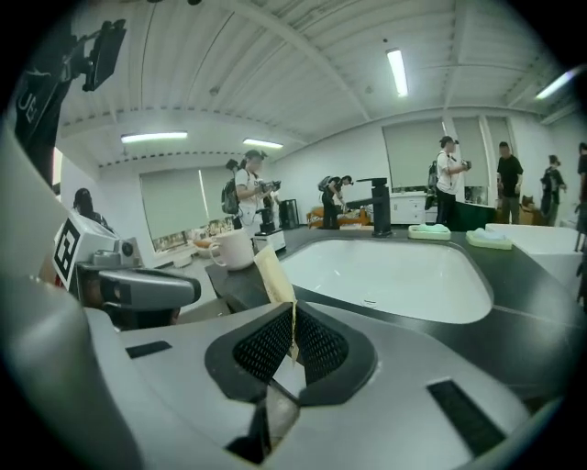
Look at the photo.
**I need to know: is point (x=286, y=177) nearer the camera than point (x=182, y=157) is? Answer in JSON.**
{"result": false}

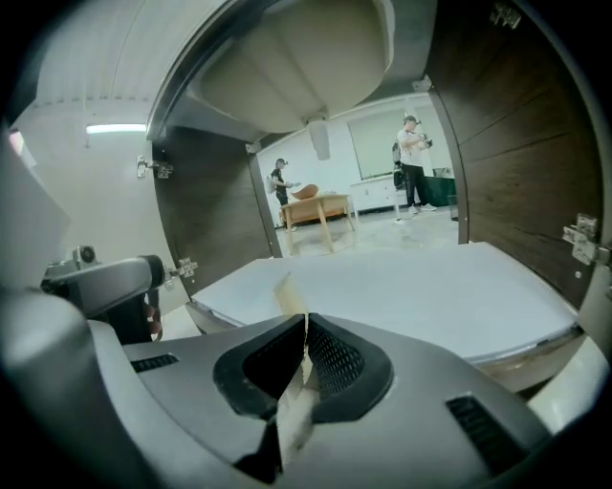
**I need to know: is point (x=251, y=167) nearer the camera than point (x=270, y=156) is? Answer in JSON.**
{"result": true}

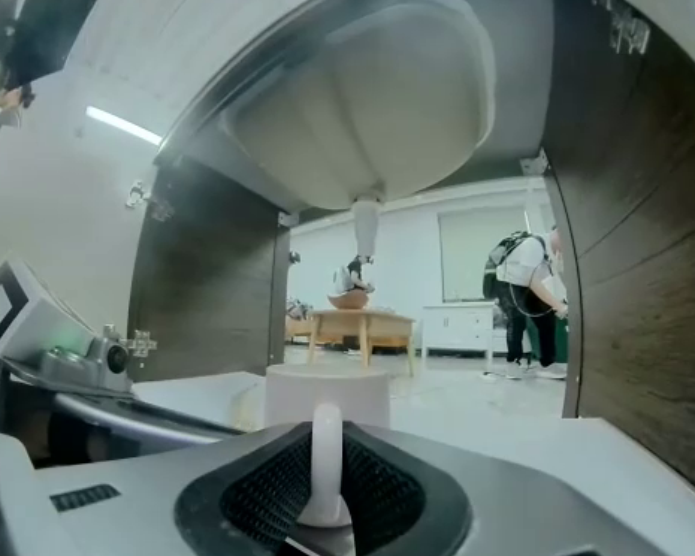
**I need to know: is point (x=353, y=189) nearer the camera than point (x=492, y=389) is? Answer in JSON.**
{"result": true}

